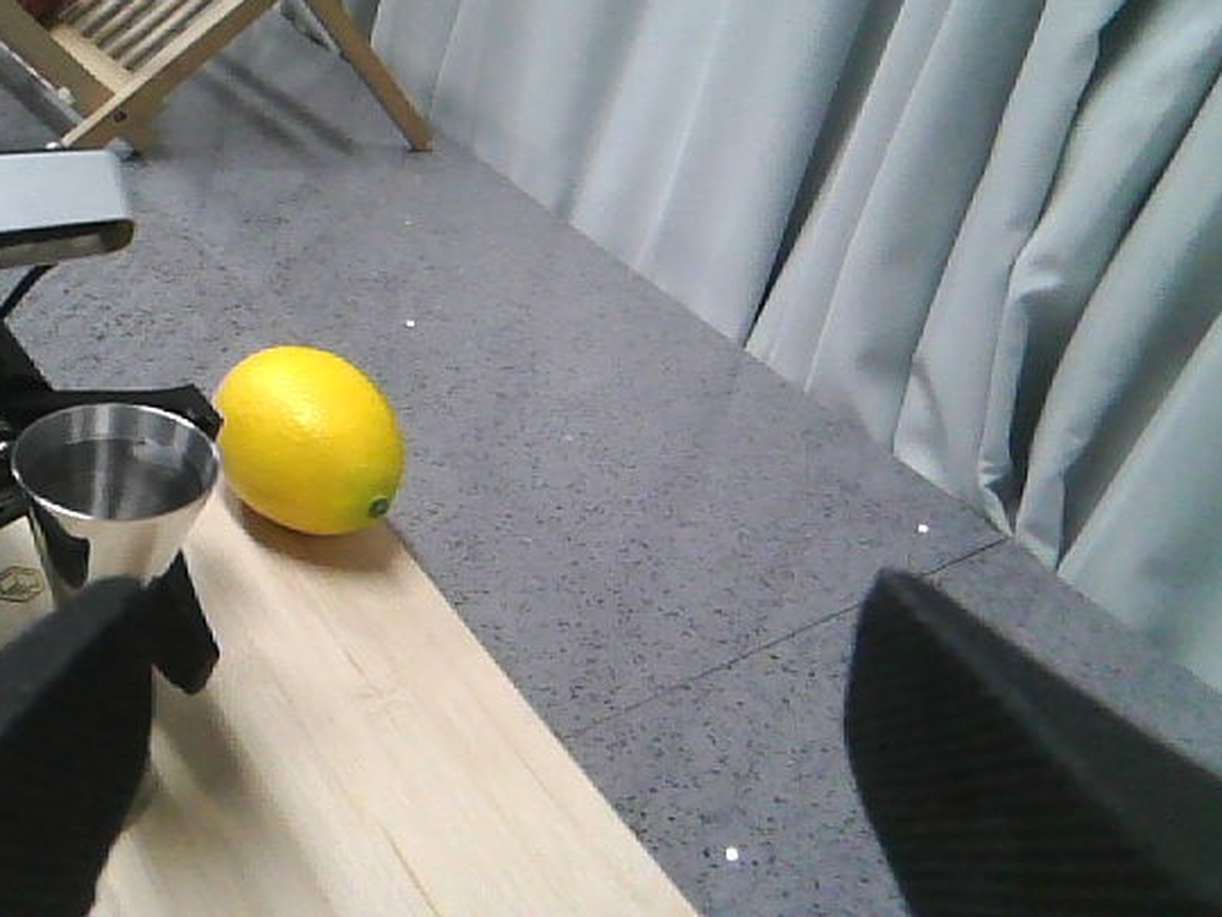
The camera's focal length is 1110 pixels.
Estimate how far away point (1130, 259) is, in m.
0.530
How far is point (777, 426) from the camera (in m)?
0.651
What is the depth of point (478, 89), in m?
0.899
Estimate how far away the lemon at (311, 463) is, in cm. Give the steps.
Real span ≈ 7.1 cm
Edge pixels: (311, 347), (311, 533)
Span in pixels = 533 − 347 = 186 px
Distance = focal length × real span / span in pixels = 1110 × 7.1 / 186 = 42.4 cm
